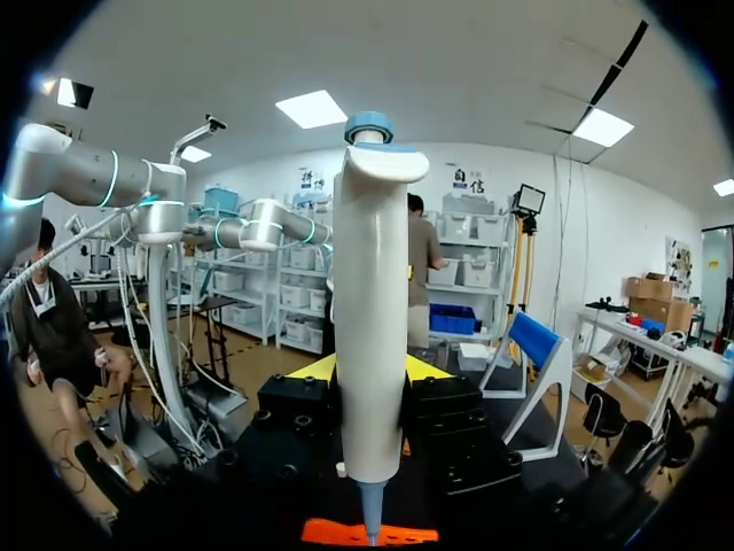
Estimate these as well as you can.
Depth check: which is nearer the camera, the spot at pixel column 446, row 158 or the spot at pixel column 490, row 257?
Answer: The spot at pixel column 490, row 257
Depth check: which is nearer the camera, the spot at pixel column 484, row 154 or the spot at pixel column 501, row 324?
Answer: The spot at pixel column 501, row 324
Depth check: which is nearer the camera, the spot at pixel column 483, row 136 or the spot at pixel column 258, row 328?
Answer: The spot at pixel column 483, row 136
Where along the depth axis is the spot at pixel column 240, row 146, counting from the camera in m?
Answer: 2.85 metres
